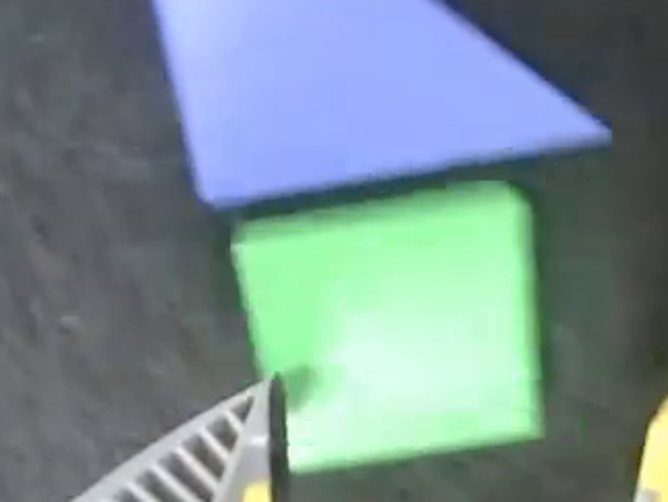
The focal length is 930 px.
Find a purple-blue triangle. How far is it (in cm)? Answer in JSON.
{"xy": [305, 52], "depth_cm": 11.2}
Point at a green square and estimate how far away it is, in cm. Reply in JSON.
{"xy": [388, 312], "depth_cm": 12.5}
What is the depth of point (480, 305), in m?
0.124
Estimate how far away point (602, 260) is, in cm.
13.0
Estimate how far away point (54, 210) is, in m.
0.127
